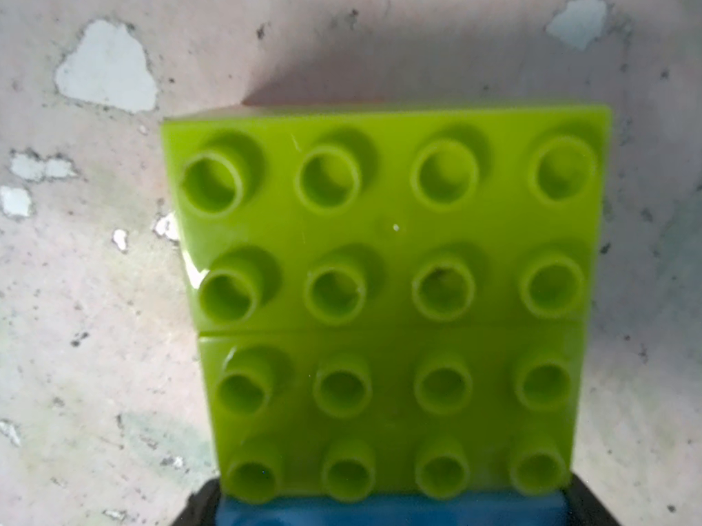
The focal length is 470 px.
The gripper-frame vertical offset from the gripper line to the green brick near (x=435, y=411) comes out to 3.1 centimetres up.
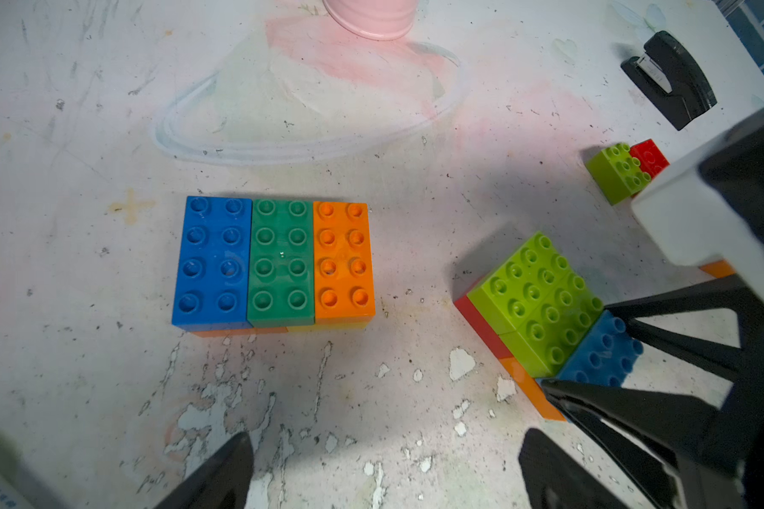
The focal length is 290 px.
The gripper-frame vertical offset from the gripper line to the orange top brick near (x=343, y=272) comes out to 1.7 centimetres up.
